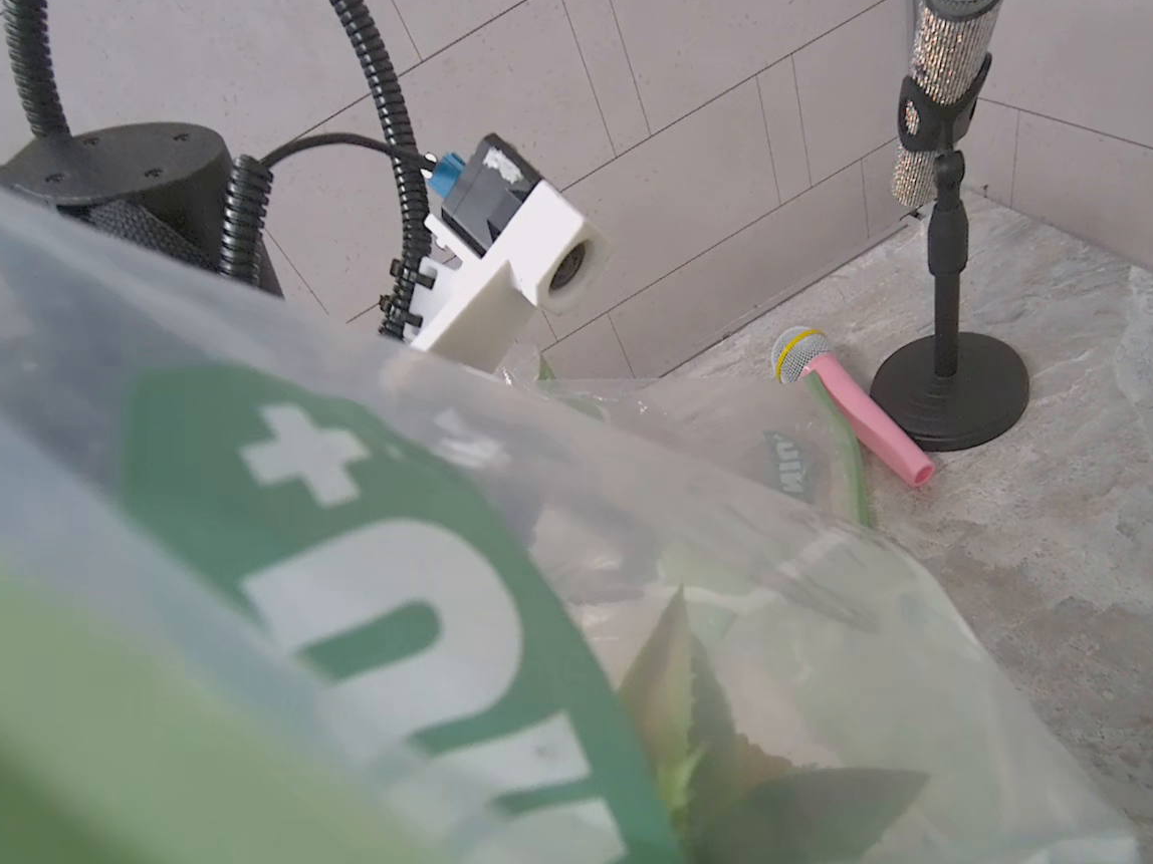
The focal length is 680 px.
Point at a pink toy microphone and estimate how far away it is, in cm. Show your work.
Location: (803, 354)
Opposite edges: (779, 340), (931, 461)
Size in the image = √((931 - 779)² + (461 - 340)²) = 194 px
Real size ≈ 16.3 cm
Distance = focal length × real size / size in the image = 680 × 16.3 / 194 = 57.1 cm
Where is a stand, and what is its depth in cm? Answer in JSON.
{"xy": [951, 383], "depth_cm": 53.4}
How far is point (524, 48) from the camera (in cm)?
55.7
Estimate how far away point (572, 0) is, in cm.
54.9
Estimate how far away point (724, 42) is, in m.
0.609
